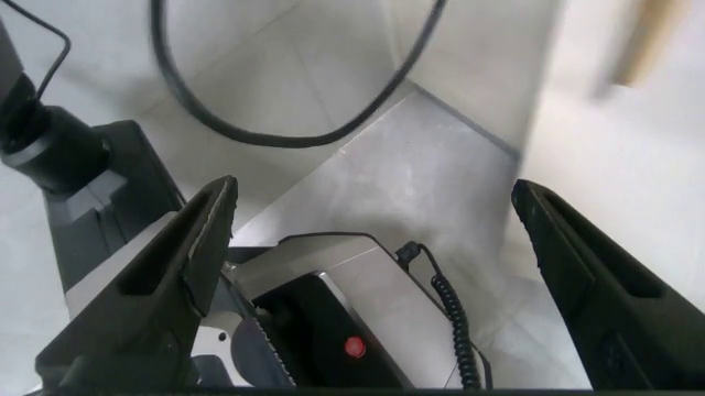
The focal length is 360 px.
### How far back from pixel 356,101 is pixel 321,198 along the optical axis?
A. 0.242 m
B. 0.124 m
B. 0.124 m

### How far back from pixel 86,166 is pixel 441,237 along the optical axis?
A. 0.366 m
B. 0.205 m
B. 0.205 m

### Is pixel 525,294 out past 1 m from the camera?
A. No
B. Yes
A. No

### Pixel 498,266 — depth?
A. 0.715 m
B. 1.545 m
C. 3.335 m
D. 0.331 m
A. 0.715 m

### Estimate the camera's range to pixel 435,361.
A. 1.068 m
B. 0.684 m
B. 0.684 m

### If you stretched a string from pixel 525,294 straight to pixel 435,361, how long would it be?
A. 0.046 m
B. 0.099 m
C. 0.212 m
C. 0.212 m

### In three-dimensional space, how far apart are pixel 86,166 and pixel 498,266?
A. 0.757 m
B. 1.307 m
A. 0.757 m

